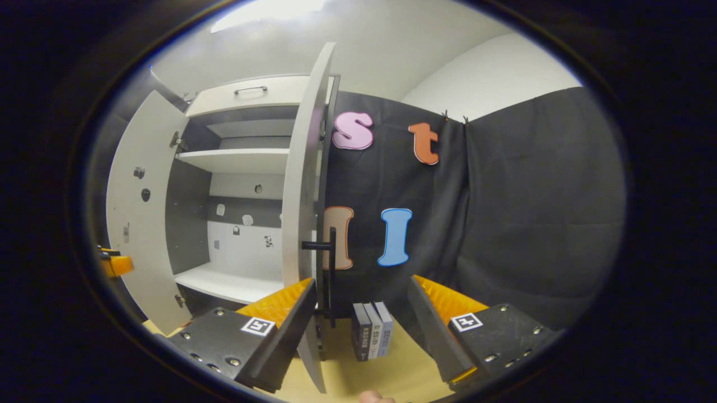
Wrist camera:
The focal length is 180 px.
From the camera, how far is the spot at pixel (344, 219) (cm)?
Its depth is about 73.8 centimeters.
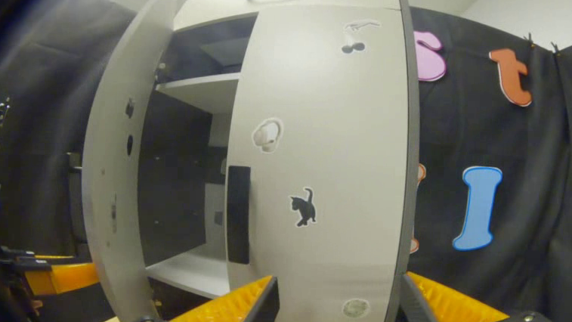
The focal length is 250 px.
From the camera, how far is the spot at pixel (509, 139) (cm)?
Its depth is about 50.8 centimeters.
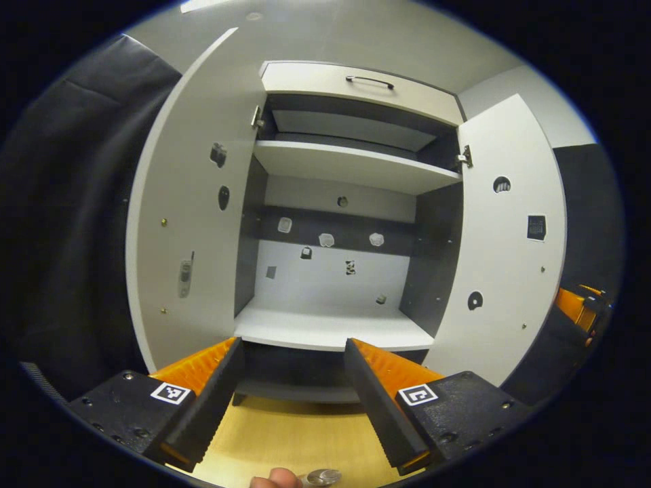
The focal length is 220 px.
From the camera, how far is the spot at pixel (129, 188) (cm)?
Its depth is about 51.9 centimeters.
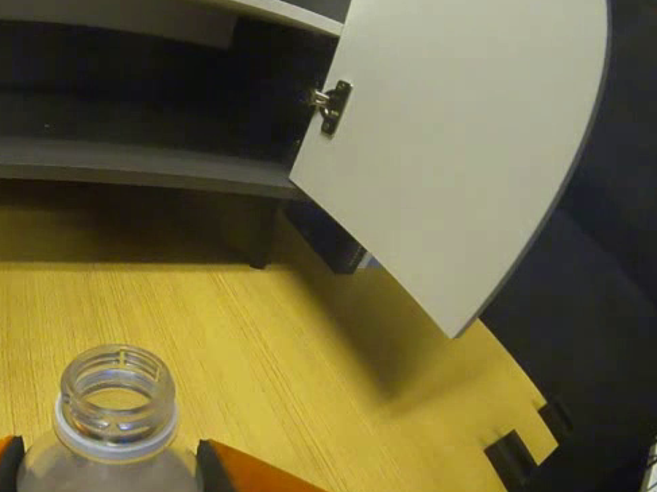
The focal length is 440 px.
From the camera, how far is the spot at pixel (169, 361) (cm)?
Its depth is about 31.1 centimeters.
